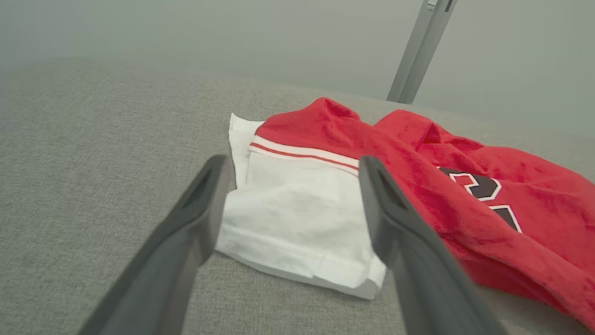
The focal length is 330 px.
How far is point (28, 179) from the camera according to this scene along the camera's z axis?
22.6 centimetres

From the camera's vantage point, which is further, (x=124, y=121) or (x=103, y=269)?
(x=124, y=121)

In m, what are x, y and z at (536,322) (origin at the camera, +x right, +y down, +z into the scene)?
(0.158, 0.103, 0.222)

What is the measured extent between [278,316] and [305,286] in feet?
0.083

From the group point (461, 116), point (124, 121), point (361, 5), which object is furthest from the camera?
point (361, 5)

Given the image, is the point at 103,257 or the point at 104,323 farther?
the point at 103,257

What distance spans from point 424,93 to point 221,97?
604mm

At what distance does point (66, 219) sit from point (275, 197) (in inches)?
5.44

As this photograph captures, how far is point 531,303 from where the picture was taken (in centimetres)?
23.2

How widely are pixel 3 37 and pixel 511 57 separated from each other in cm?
116.8

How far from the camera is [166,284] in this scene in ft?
0.218

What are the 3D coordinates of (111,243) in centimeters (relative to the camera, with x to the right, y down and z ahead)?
(-11.7, 4.8, 20.2)

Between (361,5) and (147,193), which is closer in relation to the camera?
(147,193)

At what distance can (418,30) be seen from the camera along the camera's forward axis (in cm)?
71.6

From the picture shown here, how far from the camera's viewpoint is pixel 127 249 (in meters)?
0.201

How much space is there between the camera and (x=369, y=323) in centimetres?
19.9

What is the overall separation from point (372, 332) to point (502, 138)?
0.362 metres

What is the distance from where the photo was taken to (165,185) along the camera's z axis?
0.246 m

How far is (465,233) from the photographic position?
0.217 metres

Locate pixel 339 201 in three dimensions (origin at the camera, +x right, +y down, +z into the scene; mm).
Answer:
(27, 22, 218)

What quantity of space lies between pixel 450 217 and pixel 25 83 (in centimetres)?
44.0

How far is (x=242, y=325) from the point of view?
0.184m

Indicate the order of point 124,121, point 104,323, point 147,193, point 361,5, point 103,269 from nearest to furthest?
point 104,323, point 103,269, point 147,193, point 124,121, point 361,5
